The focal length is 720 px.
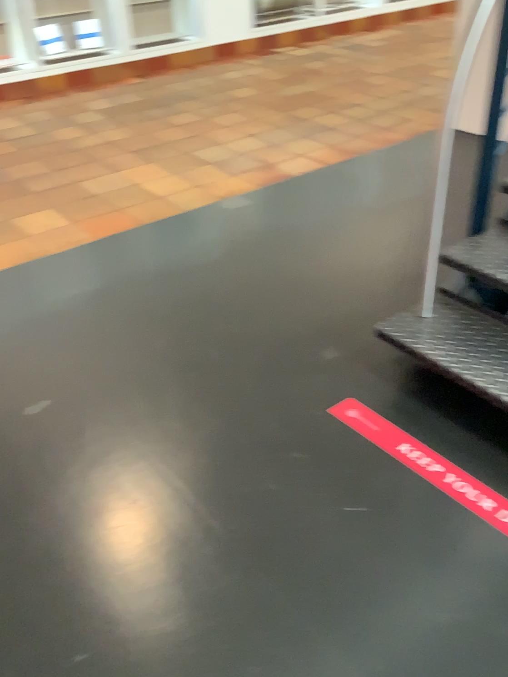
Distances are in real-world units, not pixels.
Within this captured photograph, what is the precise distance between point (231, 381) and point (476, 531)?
0.93 metres

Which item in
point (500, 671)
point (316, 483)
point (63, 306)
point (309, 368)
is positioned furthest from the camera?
point (63, 306)

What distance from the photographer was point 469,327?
2375mm

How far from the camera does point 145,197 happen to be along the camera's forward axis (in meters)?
3.82

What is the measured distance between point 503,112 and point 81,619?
11.9 feet

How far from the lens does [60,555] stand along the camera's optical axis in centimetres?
183

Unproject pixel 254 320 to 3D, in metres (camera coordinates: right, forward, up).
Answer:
(0.00, 2.76, 0.07)

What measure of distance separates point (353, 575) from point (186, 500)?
49 cm

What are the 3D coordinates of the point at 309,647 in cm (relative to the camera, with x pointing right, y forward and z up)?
(12, 161, -67)

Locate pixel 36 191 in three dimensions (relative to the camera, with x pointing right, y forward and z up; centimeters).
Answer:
(-120, 394, 81)

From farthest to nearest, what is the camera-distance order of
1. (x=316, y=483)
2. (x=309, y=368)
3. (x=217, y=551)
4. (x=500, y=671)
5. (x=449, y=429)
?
(x=309, y=368)
(x=449, y=429)
(x=316, y=483)
(x=217, y=551)
(x=500, y=671)

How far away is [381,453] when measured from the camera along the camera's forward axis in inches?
83.1

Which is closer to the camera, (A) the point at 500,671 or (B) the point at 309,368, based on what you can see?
(A) the point at 500,671

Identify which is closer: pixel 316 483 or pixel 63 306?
pixel 316 483

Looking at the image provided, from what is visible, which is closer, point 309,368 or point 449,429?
point 449,429

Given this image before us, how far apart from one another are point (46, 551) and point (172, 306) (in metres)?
1.23

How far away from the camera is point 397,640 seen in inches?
63.4

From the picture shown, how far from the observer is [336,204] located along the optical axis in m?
3.67

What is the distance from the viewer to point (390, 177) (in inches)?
156

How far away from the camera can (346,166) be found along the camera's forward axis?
413 centimetres

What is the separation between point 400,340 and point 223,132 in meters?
2.86

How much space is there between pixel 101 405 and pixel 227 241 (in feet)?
4.11

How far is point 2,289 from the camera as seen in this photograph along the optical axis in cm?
302
